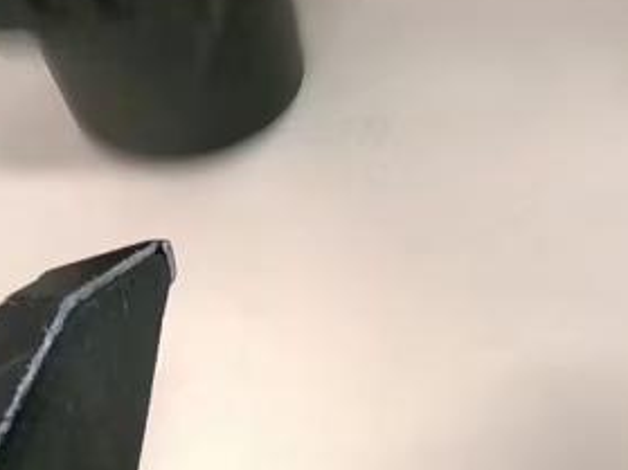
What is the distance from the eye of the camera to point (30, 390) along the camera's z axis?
69mm

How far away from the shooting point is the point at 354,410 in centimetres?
14.3

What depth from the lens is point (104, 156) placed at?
0.186 m

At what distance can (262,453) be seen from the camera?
0.142 meters

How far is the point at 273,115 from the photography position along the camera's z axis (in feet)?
0.599

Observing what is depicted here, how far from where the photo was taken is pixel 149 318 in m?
0.096
